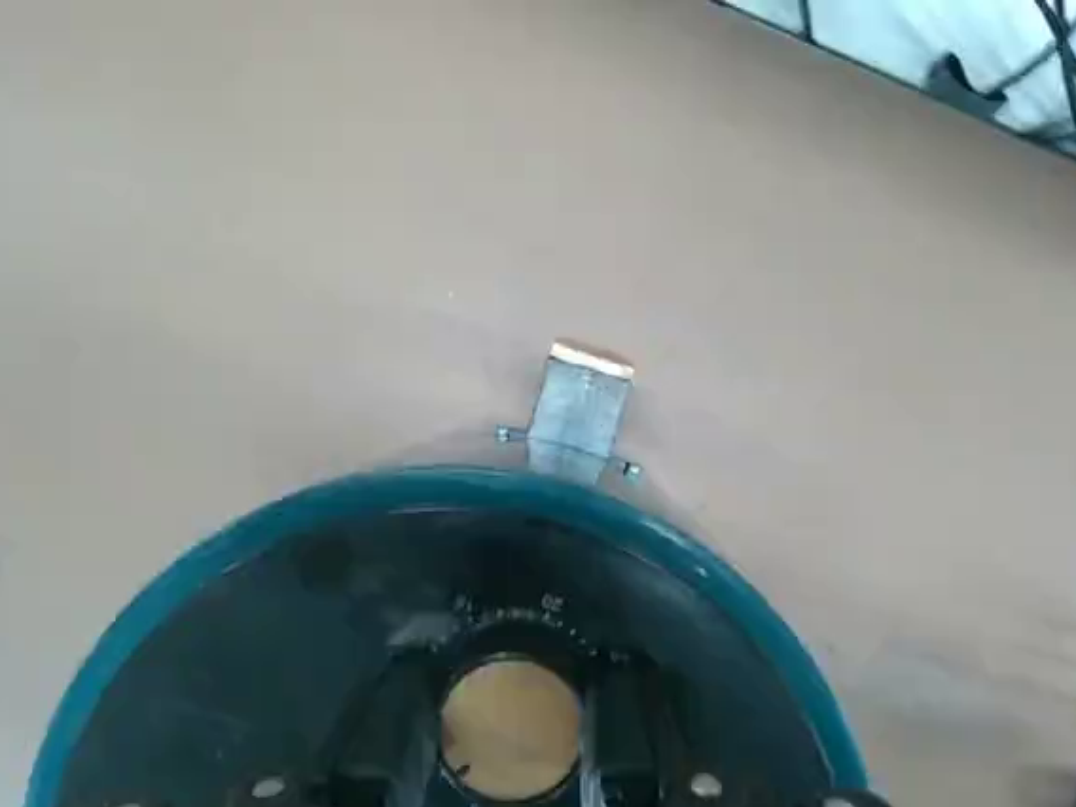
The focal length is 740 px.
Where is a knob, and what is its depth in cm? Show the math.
Position in the image: (508, 724)
Endpoints: (510, 660), (510, 800)
Apparent span = 800 - 660 = 140 px
Physical span: about 3.0 cm
Distance from the camera = focal length * physical span / apparent span = 740 * 3.0 / 140 = 15.9 cm
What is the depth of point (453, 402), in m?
0.426
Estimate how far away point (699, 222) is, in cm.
42.1
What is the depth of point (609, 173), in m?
0.419
